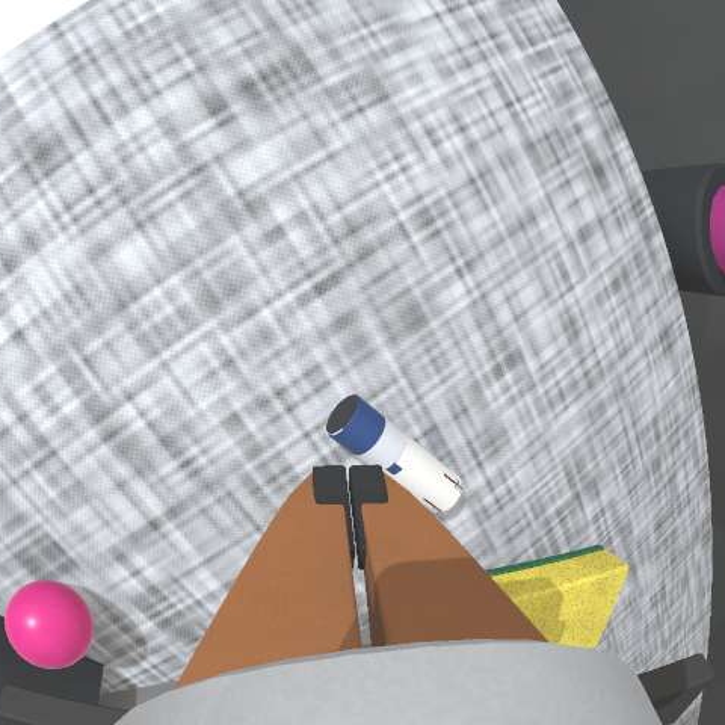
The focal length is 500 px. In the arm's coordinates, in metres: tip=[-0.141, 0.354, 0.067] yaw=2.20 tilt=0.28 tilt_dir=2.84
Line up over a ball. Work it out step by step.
Ball: pixel (49, 624)
Where the gripper would land: (287, 392)
Error right in the image: about -0.111 m
Error up in the image: about -0.088 m
Image right, in the arm's axes = (cos(yaw), sin(yaw)) = (cos(2.20), sin(2.20)) = (-0.589, 0.808)
Image up, in the arm's axes = (-sin(yaw), cos(yaw)) = (-0.808, -0.589)
Move = error right * image right + error up * image up = -0.111 * (-0.589, 0.808) + (-0.088) * (-0.808, -0.589) = (0.136, -0.038) m
Target = tip + move = (-0.141, 0.354) + (0.136, -0.038) = (-0.005, 0.316) m
Length of the move = sqrt(0.136^2 + (-0.038)^2) = 0.141 m
Already lined up (within 0.02 m)? 0.141 >= 0.02, so no
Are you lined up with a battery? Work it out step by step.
Battery: pixel (393, 453)
Where the gripper would land: (287, 392)
Error right in the image: about 0.041 m
Error up in the image: about -0.025 m
Image right, in the arm's axes = (cos(yaw), sin(yaw)) = (cos(2.20), sin(2.20)) = (-0.589, 0.808)
Image up, in the arm's axes = (-sin(yaw), cos(yaw)) = (-0.808, -0.589)
Move = error right * image right + error up * image up = 0.041 * (-0.589, 0.808) + (-0.025) * (-0.808, -0.589) = (-0.004, 0.048) m
Target = tip + move = (-0.141, 0.354) + (-0.004, 0.048) = (-0.145, 0.402) m
Length of the move = sqrt((-0.004)^2 + 0.048^2) = 0.048 m
Lined up (within 0.02 m)? 0.048 >= 0.02, so no
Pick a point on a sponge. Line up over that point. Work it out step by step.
Sponge: pixel (565, 592)
Where the gripper would land: (287, 392)
Error right in the image: about 0.154 m
Error up in the image: about -0.123 m
Image right, in the arm's axes = (cos(yaw), sin(yaw)) = (cos(2.20), sin(2.20)) = (-0.589, 0.808)
Image up, in the arm's axes = (-sin(yaw), cos(yaw)) = (-0.808, -0.589)
Move = error right * image right + error up * image up = 0.154 * (-0.589, 0.808) + (-0.123) * (-0.808, -0.589) = (0.009, 0.197) m
Target = tip + move = (-0.141, 0.354) + (0.009, 0.197) = (-0.132, 0.551) m
Length of the move = sqrt(0.009^2 + 0.197^2) = 0.197 m
Already lined up (within 0.02 m)? 0.197 >= 0.02, so no
